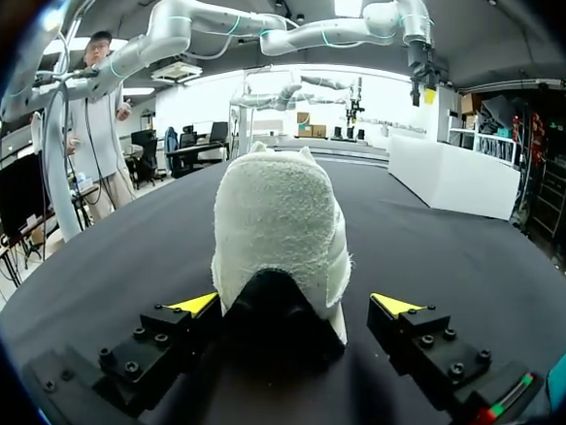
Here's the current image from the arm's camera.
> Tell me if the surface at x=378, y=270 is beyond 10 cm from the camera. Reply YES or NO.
YES
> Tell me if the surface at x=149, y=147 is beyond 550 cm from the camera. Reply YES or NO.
NO
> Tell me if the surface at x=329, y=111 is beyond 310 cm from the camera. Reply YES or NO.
YES
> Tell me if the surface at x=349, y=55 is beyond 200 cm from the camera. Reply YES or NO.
YES
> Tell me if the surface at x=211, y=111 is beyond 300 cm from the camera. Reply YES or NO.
YES
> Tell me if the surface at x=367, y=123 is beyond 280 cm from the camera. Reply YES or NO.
YES
